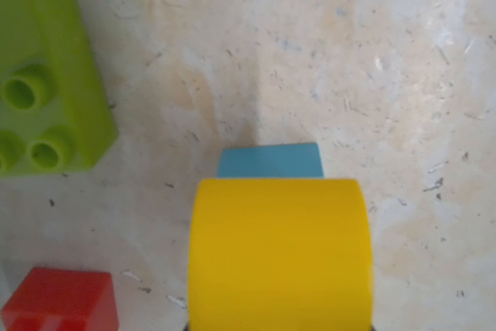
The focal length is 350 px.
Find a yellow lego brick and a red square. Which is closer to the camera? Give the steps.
Yellow lego brick: pixel (279, 286), depth ≈ 6.3 cm
Red square: pixel (58, 314), depth ≈ 12.3 cm
Depths: 6.3 < 12.3
Closer: yellow lego brick
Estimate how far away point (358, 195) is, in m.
0.072
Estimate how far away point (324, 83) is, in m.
0.105
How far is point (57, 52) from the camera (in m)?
0.085
